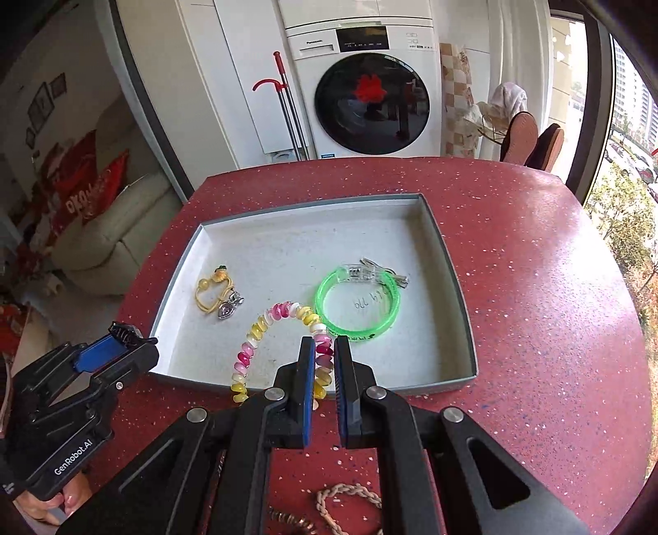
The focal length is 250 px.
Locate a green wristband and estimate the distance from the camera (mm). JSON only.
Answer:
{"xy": [356, 303], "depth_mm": 233}

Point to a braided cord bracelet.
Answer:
(350, 491)

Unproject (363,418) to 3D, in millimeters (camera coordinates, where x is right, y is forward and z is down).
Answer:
(12, 68, 41)

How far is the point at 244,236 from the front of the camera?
0.326 metres

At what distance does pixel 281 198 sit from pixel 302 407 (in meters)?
0.353

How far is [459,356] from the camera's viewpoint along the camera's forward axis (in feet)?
0.569

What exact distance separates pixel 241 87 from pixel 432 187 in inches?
42.00

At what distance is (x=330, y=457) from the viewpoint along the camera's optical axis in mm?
159

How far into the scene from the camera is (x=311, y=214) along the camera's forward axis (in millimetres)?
301

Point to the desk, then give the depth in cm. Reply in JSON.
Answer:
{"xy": [534, 312], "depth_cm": 18.8}

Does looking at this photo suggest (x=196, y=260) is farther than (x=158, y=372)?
Yes

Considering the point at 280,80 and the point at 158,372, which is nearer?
the point at 158,372

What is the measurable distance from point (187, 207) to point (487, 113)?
3.271 ft

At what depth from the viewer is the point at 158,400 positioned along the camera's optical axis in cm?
20.8

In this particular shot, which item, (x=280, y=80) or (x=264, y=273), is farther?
(x=280, y=80)

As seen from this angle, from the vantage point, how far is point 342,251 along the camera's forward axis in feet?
0.909

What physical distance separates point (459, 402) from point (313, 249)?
0.218 m

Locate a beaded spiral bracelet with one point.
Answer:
(267, 322)

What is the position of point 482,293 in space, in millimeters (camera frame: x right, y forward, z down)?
(160, 216, 12)

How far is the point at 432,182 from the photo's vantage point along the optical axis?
33.8cm

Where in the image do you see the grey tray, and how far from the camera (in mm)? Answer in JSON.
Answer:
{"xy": [448, 263], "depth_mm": 206}

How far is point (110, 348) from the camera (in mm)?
132

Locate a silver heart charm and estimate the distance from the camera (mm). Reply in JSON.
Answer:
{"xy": [228, 309], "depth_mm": 255}
